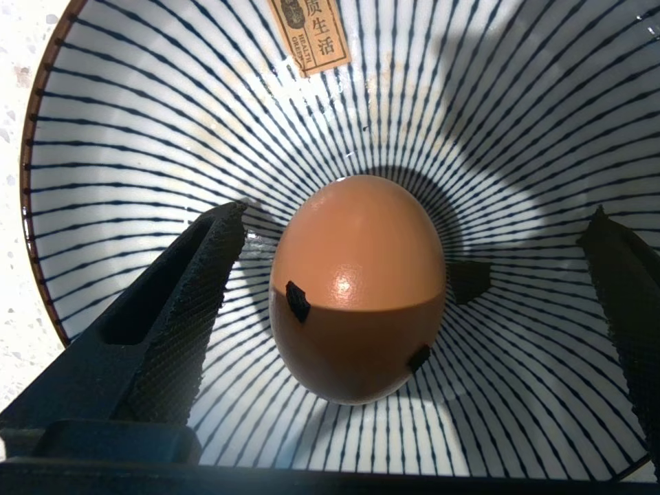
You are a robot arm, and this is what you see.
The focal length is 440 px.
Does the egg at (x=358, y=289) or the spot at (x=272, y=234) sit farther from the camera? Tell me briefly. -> the spot at (x=272, y=234)
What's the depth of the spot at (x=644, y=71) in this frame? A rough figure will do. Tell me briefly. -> Roughly 4 inches.
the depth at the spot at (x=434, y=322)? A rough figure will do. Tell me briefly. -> Looks like 4 inches.
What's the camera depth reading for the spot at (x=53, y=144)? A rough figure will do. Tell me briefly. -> 4 inches.
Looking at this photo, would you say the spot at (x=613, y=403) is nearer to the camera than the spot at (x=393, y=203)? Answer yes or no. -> No.
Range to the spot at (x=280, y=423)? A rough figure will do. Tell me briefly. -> Its depth is about 6 inches.
